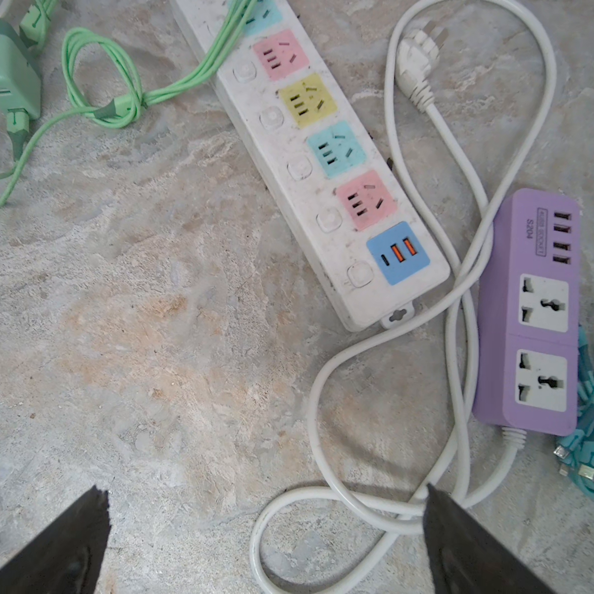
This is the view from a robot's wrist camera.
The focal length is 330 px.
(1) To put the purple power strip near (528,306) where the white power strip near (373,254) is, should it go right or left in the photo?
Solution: Left
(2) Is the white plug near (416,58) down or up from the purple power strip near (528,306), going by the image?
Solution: Up
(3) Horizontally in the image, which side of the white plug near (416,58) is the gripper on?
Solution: Left
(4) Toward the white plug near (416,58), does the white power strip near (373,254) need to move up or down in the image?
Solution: Up
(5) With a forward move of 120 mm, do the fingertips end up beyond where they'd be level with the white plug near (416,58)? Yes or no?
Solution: No
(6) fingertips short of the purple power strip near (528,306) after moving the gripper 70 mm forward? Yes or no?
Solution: Yes
